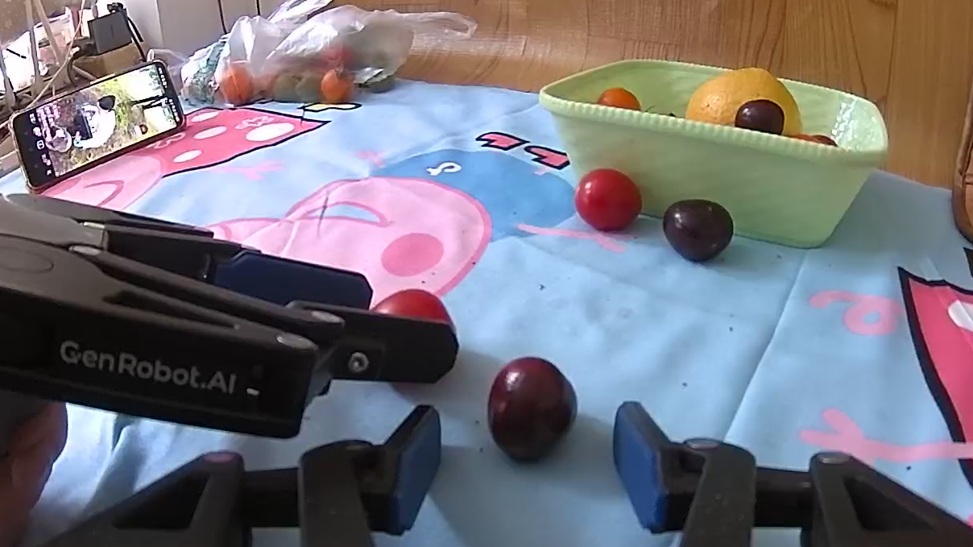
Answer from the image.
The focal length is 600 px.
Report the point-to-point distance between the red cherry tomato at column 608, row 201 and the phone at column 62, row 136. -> ~44.9 centimetres
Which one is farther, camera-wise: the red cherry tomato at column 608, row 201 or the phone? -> The phone, I'd say.
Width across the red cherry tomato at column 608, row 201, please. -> Something like 2.9 centimetres.
